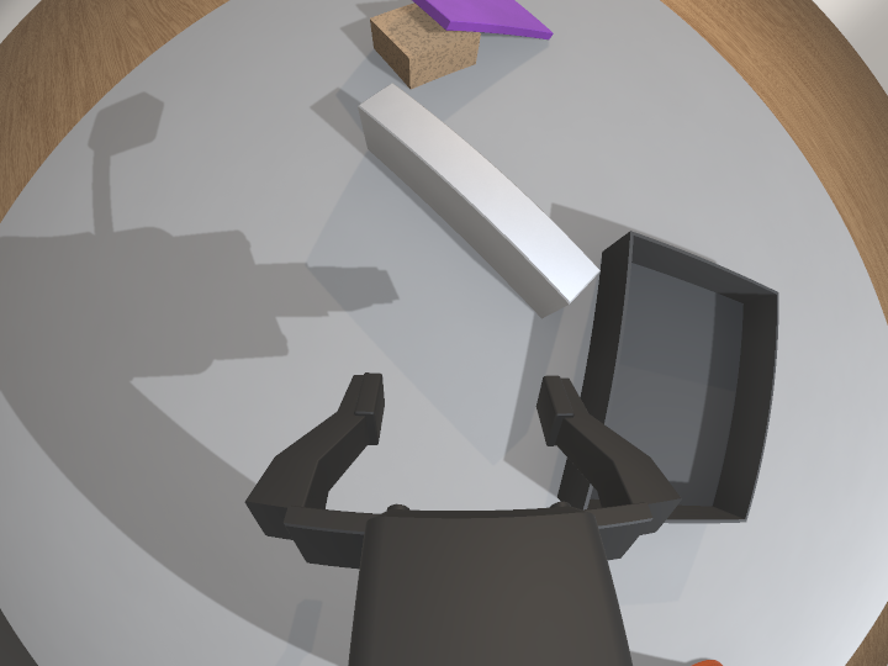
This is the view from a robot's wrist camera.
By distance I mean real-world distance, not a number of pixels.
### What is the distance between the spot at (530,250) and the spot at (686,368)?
Around 140mm.

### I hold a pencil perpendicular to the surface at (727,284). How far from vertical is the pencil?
Around 90°.

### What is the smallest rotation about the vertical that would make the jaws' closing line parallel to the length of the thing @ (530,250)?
Around 45°.

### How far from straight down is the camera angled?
Around 7°.

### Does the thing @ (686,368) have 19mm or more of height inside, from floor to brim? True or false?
True.

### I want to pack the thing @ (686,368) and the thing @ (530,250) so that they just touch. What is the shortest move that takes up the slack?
Around 19mm.

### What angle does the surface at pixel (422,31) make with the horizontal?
Around 0°.

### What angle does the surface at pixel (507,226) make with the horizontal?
Around 1°.

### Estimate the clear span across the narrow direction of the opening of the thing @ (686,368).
Around 124mm.

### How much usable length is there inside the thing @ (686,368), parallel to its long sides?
Around 149mm.

